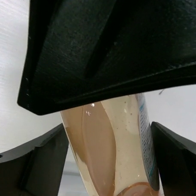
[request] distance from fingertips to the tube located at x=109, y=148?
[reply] 48 millimeters
